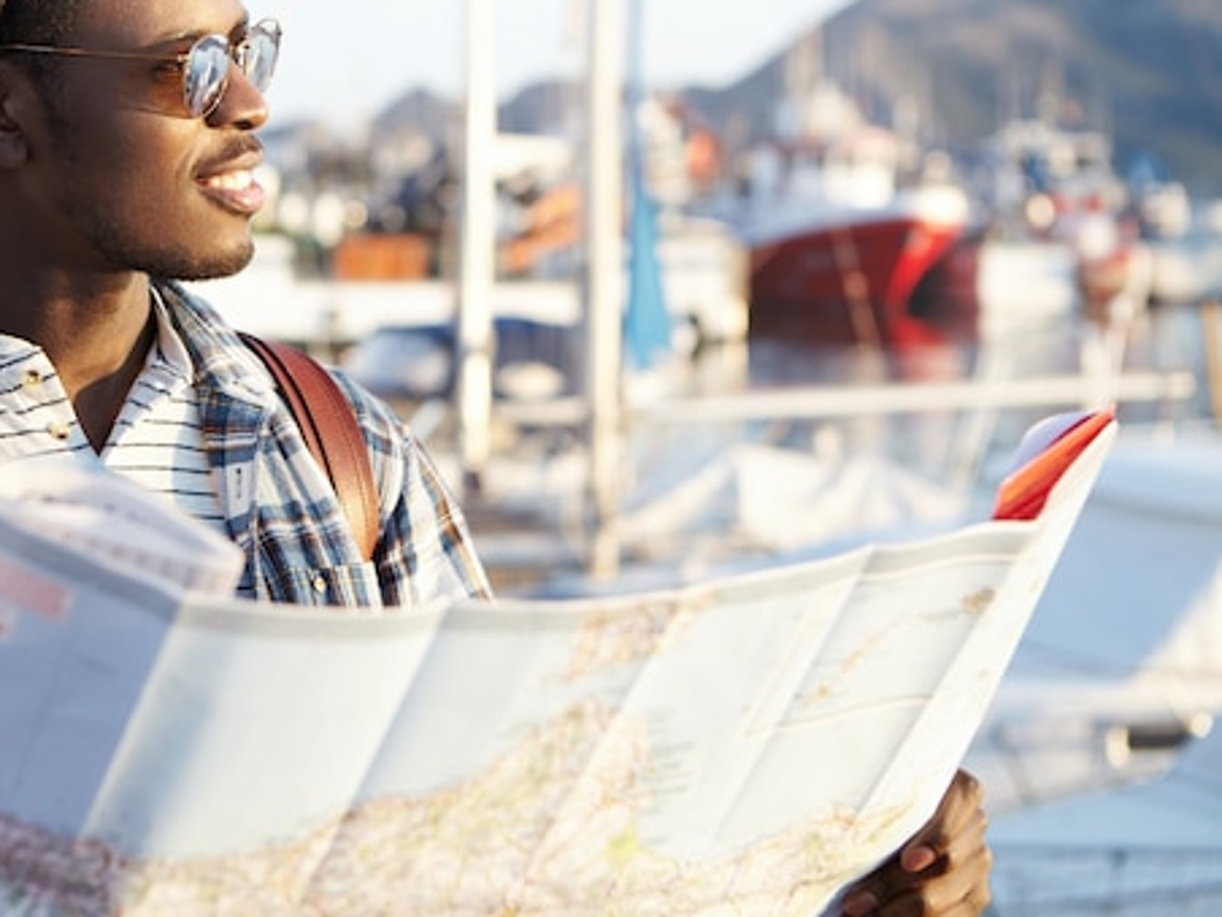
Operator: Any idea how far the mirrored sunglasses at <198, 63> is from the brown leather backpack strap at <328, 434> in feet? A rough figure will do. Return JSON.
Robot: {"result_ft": 1}
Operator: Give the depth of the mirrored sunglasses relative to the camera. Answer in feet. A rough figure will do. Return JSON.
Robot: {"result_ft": 7}
